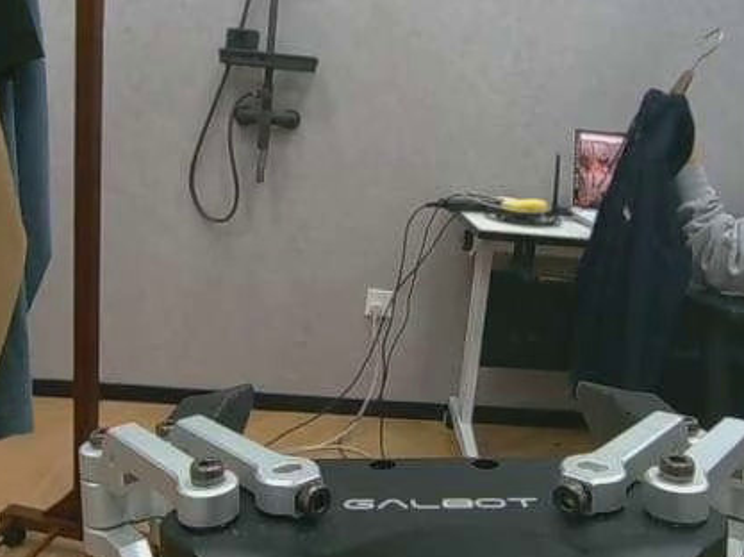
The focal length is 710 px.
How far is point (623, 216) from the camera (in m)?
1.366
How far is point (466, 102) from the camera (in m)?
2.168
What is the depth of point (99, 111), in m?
1.308
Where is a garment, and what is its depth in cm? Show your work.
Pixel: (634, 272)
Edge pixels: (594, 227), (690, 256)
Size in pixels = √((690 - 594)² + (256 - 227)²) = 100 px
Real size ≈ 18.9 cm
Distance from the camera = focal length · real size / size in pixels = 710 · 18.9 / 100 = 134.2 cm
